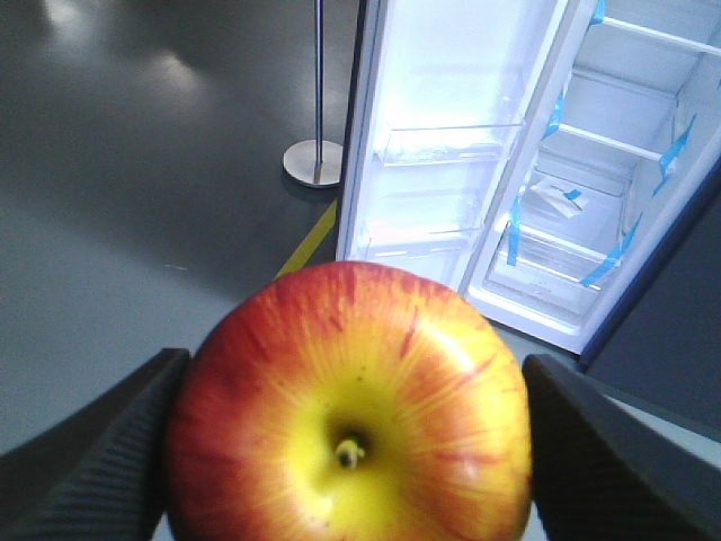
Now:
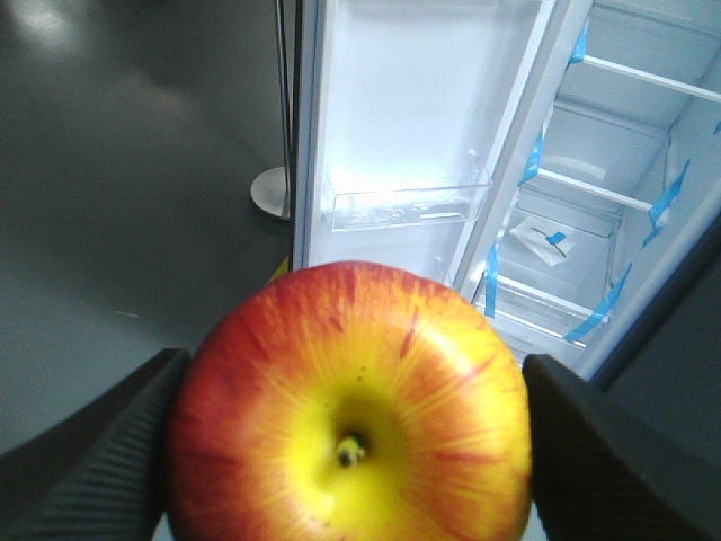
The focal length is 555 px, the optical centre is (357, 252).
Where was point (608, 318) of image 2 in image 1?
[621, 262]
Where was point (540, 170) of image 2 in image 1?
[561, 125]
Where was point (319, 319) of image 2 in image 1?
moved
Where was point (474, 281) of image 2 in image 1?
[498, 231]
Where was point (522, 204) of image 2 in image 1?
[540, 167]
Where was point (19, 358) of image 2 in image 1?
[80, 303]
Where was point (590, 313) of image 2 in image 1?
[605, 258]
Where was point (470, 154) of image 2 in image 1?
[504, 101]
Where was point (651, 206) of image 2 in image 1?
[661, 156]
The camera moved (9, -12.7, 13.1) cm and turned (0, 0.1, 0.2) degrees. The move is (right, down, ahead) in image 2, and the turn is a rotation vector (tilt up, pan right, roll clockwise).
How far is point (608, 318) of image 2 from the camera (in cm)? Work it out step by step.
Match in image 1: (621, 262)
Lens distortion: small
Corrected for the turn = (621, 262) rotated by (0, -0.1, -0.2) degrees = (620, 261)
Shift in y = 261 - 318 = -57 px
Pixels from centre = 261 - 252 = 9 px
Depth = (focal length * move down - pixels from centre * move ahead) / shift = (555 * (-12.7) - 9 * 13.1) / (-57) = (-7048.5 - 117.9) / (-57) = -7166.4 / (-57) = 125.7 cm
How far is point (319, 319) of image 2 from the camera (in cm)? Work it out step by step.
Match in image 1: it moved, so can't triangulate
Estimated depth: about 9.8 cm
